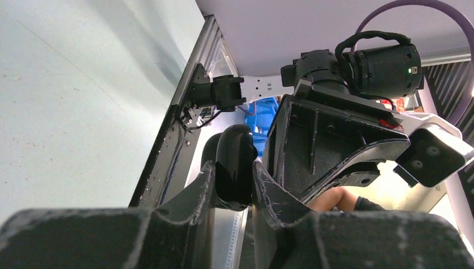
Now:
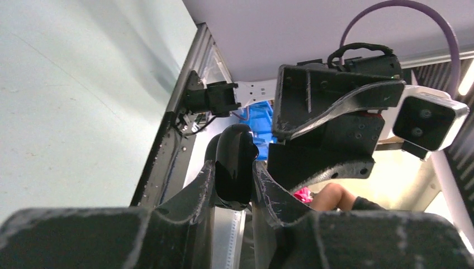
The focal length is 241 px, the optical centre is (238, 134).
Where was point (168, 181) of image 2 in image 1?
[171, 176]
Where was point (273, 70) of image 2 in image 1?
[280, 64]
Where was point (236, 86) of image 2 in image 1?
[242, 80]
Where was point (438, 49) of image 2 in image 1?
[451, 49]
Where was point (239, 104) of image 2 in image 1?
[244, 99]
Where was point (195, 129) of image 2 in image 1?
[200, 123]
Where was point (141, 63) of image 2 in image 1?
[147, 54]
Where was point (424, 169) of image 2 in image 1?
hidden
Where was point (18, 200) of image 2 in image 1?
[18, 190]
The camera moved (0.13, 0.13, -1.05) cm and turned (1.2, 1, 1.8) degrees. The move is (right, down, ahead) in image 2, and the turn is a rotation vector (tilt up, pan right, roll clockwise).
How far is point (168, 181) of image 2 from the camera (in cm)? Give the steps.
Same point in image 1: (171, 176)
Lens distortion: small
Without the rotation = (171, 176) rotated by (-1.2, -1, -1.8) degrees = (168, 184)
Parallax in y = 184 - 181 = 3 px, too small to triangulate
Depth by eye ≈ 55.5 cm
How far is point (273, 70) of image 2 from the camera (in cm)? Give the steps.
Same point in image 1: (280, 64)
Lens distortion: small
Without the rotation = (280, 64) rotated by (-1.2, -1, -1.8) degrees = (273, 68)
Parallax in y = 68 - 70 = -2 px, too small to triangulate
Depth by eye ≈ 92.6 cm
